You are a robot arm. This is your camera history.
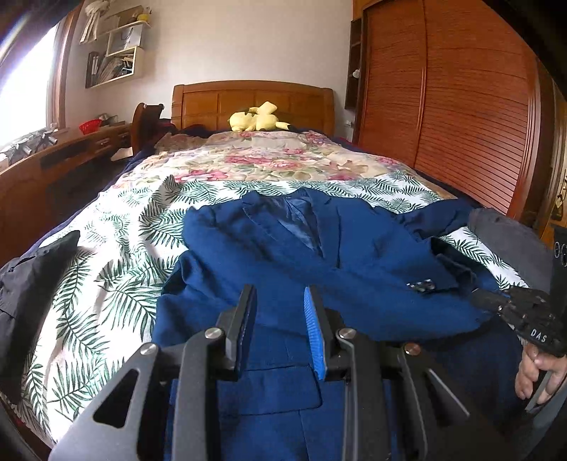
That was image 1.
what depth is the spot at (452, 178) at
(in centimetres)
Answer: 78 cm
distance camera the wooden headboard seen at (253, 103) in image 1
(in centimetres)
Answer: 160 cm
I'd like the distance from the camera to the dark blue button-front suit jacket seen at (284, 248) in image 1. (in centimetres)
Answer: 37 cm
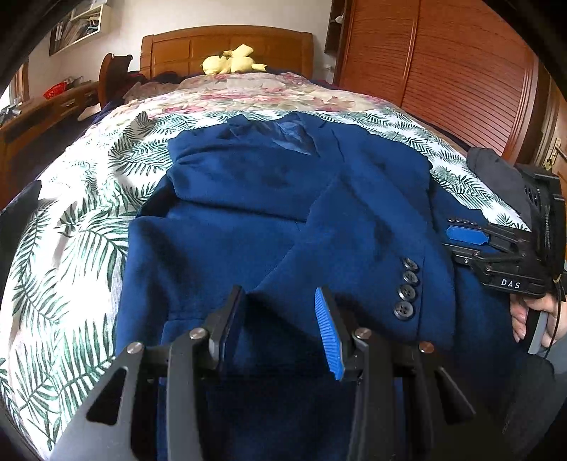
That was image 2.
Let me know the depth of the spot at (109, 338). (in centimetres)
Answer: 9 cm
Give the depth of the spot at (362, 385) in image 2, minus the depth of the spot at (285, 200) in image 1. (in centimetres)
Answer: -50 cm
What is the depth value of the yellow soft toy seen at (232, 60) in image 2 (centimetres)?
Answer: 117 cm
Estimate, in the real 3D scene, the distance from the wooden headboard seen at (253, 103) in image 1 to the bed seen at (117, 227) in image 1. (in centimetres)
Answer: 166 cm
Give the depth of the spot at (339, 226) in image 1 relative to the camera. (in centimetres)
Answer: 46 cm
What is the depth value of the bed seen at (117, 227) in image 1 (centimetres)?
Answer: 38 cm
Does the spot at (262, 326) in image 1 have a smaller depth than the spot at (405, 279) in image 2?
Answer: no
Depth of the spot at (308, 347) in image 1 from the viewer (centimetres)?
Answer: 19 cm
